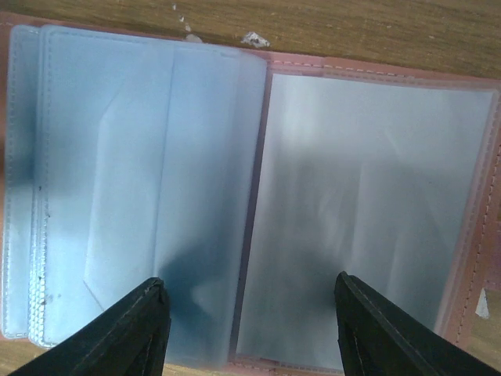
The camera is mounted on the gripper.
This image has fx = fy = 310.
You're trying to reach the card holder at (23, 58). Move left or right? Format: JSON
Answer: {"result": "left"}
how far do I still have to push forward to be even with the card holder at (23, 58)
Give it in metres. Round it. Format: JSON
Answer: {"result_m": 0.03}
